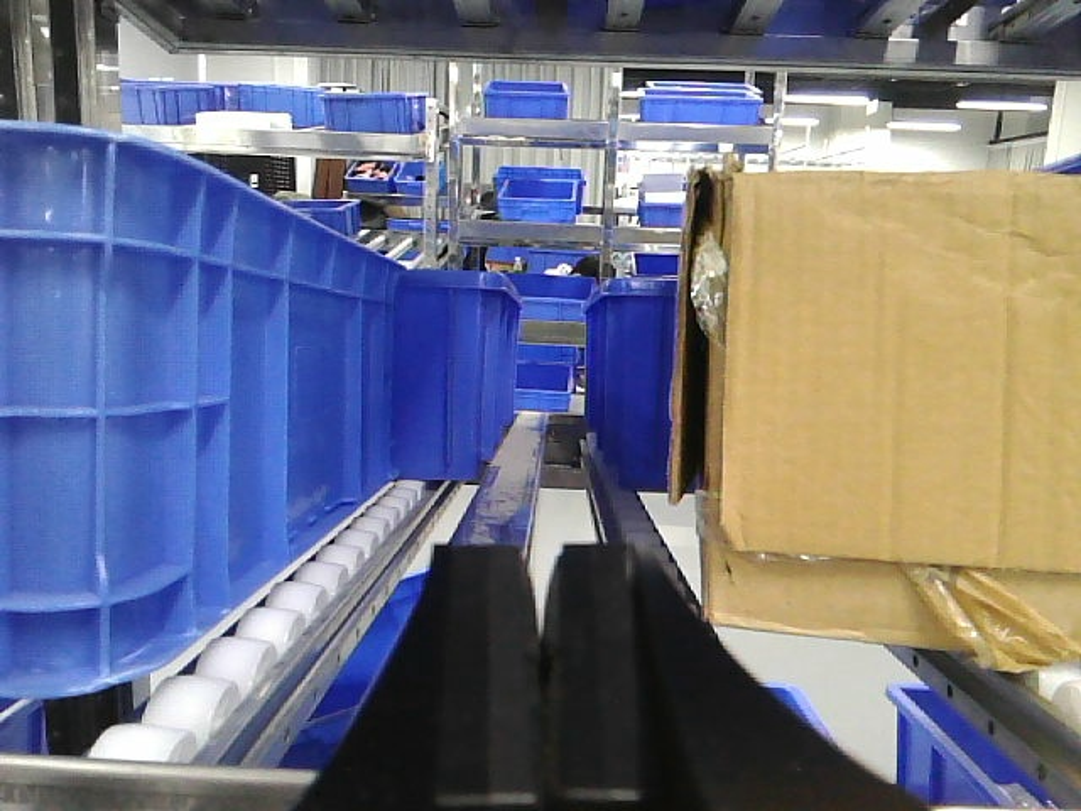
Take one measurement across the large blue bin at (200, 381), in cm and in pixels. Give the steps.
Actual span ≈ 16.5 cm
Edge pixels: (200, 163), (200, 632)
Apparent span = 632 − 163 = 469 px
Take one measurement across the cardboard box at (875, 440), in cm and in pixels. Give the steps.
Actual span ≈ 19.8 cm
Edge pixels: (875, 640), (877, 174)
Apparent span = √((877 − 875)² + (640 − 174)²) = 466 px
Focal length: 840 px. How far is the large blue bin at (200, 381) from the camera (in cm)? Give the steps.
Depth = focal length × actual span ÷ apparent span = 840 × 16.5 ÷ 469 = 29.6 cm
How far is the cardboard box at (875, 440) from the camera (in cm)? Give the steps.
Depth = focal length × actual span ÷ apparent span = 840 × 19.8 ÷ 466 = 35.7 cm
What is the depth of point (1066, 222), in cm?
34.4
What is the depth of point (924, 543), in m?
0.35
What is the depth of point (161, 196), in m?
0.27
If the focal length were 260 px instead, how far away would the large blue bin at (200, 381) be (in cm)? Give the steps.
Depth = focal length × actual span ÷ apparent span = 260 × 16.5 ÷ 469 = 9.1 cm
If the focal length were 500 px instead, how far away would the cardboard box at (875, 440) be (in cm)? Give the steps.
Depth = focal length × actual span ÷ apparent span = 500 × 19.8 ÷ 466 = 21.2 cm
